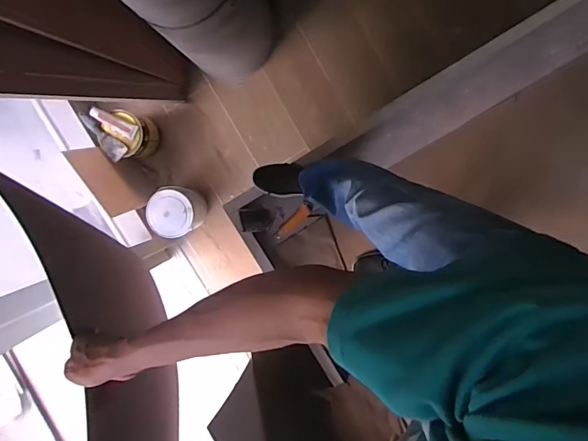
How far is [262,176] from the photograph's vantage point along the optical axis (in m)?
1.311

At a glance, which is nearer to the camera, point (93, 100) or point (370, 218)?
point (370, 218)

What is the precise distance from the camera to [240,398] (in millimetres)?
1204

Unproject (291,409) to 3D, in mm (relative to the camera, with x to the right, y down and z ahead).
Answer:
(-5, 501, 1159)

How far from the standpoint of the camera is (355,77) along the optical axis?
1.781m

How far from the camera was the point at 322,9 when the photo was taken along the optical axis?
166.6 centimetres

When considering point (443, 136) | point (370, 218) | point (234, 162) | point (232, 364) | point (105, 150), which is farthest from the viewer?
point (232, 364)

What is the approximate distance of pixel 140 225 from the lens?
1.628m

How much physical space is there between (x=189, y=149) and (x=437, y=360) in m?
1.619

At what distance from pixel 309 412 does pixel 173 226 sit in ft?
2.771

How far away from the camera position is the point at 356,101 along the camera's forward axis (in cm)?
180.6

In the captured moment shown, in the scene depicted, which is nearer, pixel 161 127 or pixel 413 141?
pixel 413 141

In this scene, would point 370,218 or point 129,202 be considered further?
point 129,202

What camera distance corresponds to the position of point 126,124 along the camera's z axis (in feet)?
5.210

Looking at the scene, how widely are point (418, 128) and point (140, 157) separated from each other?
3.457ft

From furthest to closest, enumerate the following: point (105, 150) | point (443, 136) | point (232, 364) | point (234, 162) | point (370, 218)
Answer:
point (232, 364), point (234, 162), point (105, 150), point (443, 136), point (370, 218)

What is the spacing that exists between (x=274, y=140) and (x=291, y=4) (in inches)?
19.87

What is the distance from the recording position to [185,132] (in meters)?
1.715

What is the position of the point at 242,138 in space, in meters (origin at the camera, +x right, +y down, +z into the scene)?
(-0.203, -0.323, 1.723)

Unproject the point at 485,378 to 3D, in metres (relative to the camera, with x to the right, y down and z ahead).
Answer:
(0.084, 0.069, 0.192)

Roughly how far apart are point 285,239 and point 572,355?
1.233 metres

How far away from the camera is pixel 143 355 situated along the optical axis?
45.2 centimetres

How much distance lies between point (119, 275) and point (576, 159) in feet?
4.208
